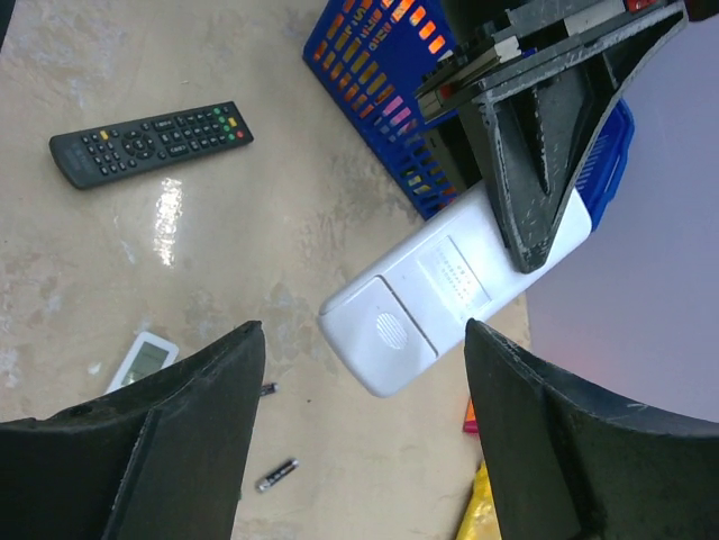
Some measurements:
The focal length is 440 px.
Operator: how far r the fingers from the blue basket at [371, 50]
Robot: 43.0 cm
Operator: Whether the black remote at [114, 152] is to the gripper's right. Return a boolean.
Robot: false
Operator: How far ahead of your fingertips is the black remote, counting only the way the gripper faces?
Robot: 23.8 cm
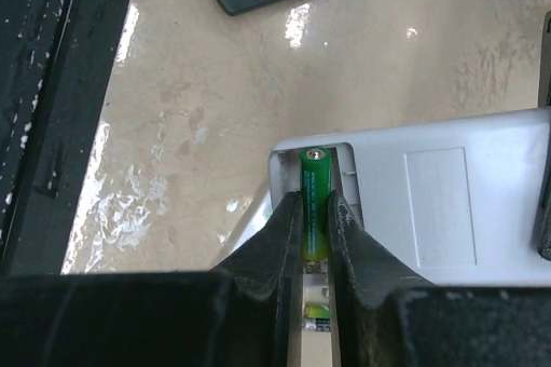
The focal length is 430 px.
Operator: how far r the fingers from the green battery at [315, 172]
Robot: 1.9 cm
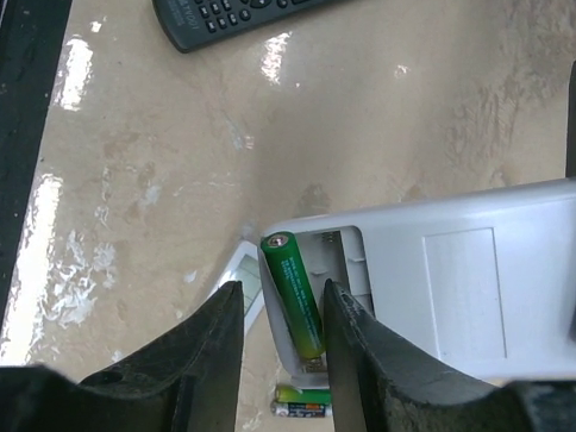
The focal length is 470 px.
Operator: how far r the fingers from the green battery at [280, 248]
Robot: 2.3 cm
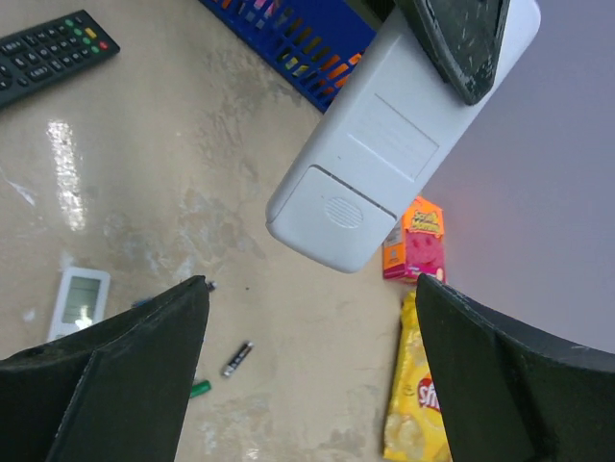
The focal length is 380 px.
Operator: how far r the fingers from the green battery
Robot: 26.6 cm
